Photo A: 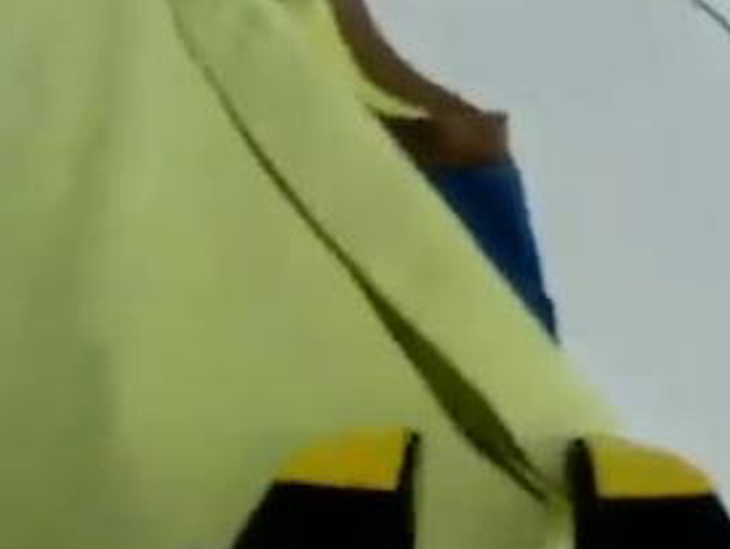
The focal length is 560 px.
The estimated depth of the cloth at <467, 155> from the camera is 6.7 inches.
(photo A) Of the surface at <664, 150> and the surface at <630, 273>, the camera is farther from the surface at <664, 150>.
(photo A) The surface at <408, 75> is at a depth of 7.4 inches.
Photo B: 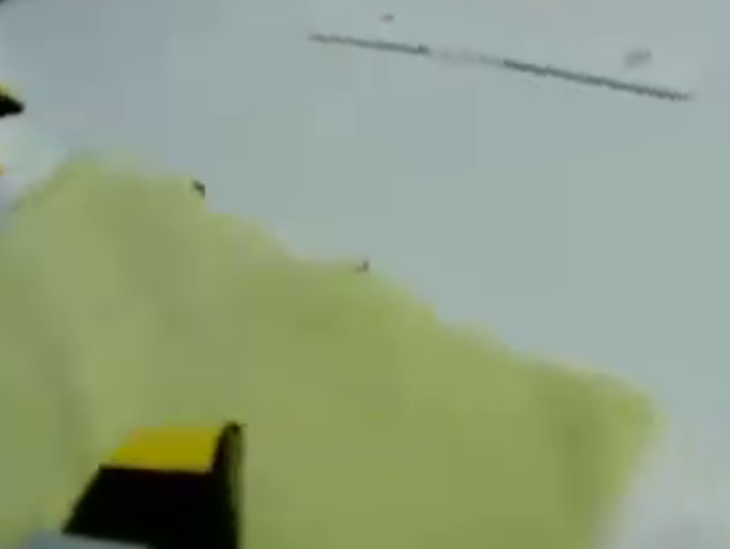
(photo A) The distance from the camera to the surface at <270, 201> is 6.1 inches.
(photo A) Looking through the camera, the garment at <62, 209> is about 5.9 inches away.
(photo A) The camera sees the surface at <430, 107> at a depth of 7.1 inches.
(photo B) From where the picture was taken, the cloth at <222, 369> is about 7.8 inches away.
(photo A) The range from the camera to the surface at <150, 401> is 4.9 inches.
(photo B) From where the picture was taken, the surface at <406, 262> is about 8.8 inches away.
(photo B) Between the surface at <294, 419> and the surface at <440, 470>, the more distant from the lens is the surface at <294, 419>.
